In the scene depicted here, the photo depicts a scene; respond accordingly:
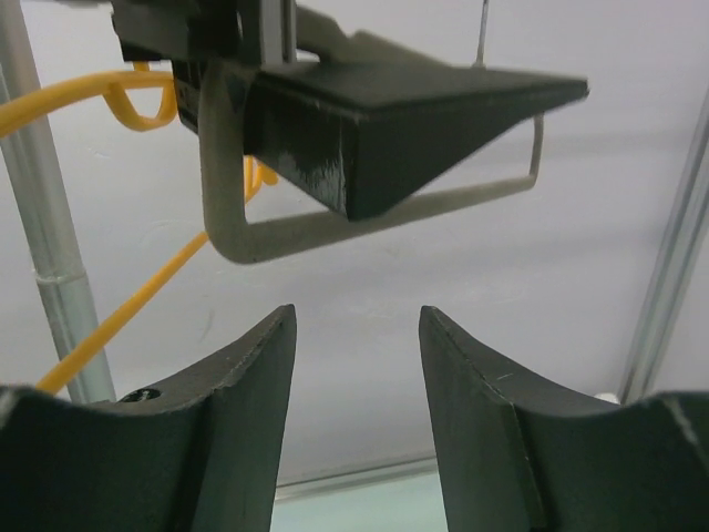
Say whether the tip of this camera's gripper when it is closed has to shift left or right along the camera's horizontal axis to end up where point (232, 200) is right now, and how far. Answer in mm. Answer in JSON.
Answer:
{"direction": "left", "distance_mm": 32}

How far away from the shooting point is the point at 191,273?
1.541 ft

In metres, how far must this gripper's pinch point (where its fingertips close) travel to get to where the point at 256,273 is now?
0.354

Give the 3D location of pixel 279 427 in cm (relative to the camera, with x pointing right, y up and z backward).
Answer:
(-2.2, -4.5, -12.1)

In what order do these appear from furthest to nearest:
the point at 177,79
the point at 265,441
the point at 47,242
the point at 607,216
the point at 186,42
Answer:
1. the point at 607,216
2. the point at 47,242
3. the point at 177,79
4. the point at 265,441
5. the point at 186,42

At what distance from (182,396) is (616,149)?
0.586 m

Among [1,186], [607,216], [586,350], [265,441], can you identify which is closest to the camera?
[265,441]

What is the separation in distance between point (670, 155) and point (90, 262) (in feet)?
2.262

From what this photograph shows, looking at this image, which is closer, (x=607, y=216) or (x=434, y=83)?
(x=434, y=83)

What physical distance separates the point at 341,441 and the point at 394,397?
0.096 meters

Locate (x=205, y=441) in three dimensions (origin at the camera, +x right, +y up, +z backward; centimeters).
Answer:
(-2.3, -2.6, -6.4)

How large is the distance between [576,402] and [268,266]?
43.8cm

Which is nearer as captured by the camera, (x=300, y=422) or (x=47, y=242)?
(x=47, y=242)

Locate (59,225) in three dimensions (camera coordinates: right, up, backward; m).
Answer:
(-0.146, 0.021, -0.209)

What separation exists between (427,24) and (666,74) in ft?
0.969

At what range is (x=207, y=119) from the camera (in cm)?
10.9

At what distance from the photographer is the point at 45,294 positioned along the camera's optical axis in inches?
8.33

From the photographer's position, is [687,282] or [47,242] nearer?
[47,242]

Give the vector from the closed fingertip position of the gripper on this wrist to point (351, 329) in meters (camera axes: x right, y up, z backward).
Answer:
(-0.008, -0.059, -0.387)

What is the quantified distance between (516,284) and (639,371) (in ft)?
0.936

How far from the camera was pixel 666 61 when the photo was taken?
0.488 metres

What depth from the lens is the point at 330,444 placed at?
592 millimetres

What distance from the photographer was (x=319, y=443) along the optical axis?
587 mm

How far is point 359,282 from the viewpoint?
51.6 centimetres

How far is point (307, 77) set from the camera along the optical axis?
102mm

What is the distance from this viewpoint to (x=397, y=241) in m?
0.507

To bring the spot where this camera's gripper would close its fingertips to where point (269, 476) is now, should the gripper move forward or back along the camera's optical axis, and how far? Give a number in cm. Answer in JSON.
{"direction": "back", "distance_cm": 4.1}
